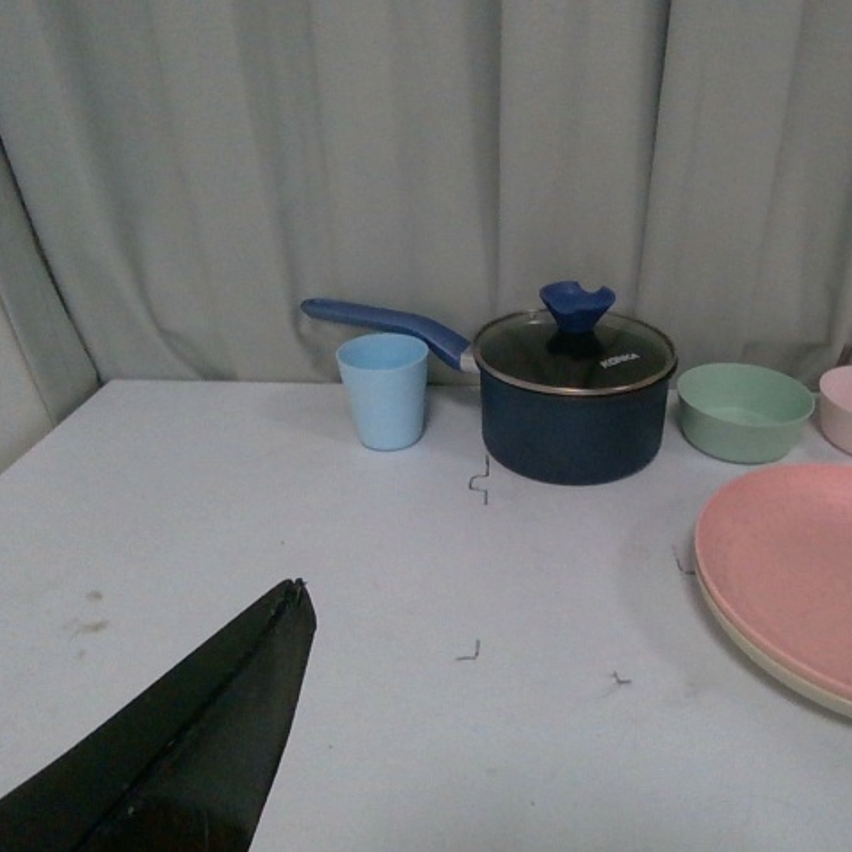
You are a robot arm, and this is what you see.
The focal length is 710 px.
**Question:** Please estimate the fingertips' distance from the pink plate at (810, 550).
**Answer:** The pink plate is 44.5 cm away.

